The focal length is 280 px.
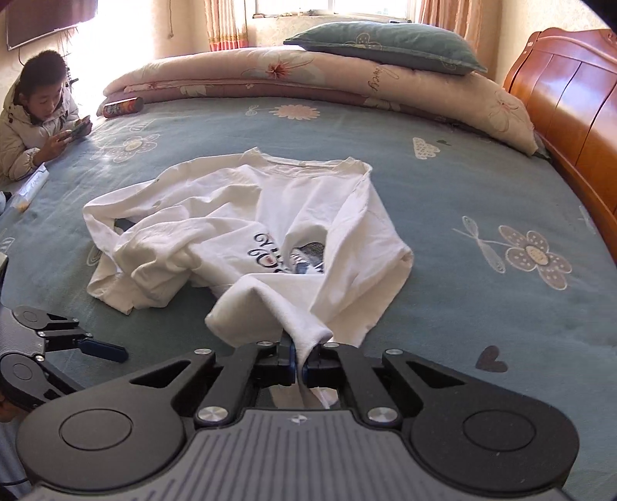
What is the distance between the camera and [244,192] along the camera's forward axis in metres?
0.419

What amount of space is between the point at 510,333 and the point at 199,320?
362 mm

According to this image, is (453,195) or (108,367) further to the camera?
(453,195)

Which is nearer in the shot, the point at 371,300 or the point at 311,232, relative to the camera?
the point at 371,300

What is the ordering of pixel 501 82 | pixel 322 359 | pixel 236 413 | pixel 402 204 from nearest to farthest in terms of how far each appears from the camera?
pixel 236 413 → pixel 322 359 → pixel 402 204 → pixel 501 82

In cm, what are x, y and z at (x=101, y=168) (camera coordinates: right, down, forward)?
(-50.2, -24.6, 57.6)

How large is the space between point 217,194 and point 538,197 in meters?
0.698

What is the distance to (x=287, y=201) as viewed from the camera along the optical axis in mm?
437

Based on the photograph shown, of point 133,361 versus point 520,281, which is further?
point 520,281

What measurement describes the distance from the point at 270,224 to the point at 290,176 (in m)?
0.139

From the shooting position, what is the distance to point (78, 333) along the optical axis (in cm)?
21.7

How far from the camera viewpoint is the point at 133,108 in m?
0.903

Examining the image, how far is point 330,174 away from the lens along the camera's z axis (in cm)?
49.6

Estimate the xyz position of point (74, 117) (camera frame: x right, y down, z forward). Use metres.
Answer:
(-0.940, -0.616, 0.807)

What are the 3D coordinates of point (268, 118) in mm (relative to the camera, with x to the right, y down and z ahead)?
(-84, -404, 723)

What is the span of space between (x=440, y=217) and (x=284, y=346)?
405 millimetres

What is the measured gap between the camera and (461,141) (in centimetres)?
67.3

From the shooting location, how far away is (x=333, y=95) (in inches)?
32.95

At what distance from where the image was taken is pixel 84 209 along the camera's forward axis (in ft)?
1.093

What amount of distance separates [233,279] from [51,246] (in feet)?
1.365

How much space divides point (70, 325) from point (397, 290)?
0.361 meters

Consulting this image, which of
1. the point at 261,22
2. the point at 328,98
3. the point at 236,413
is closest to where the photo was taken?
the point at 236,413

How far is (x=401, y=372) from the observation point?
0.075m
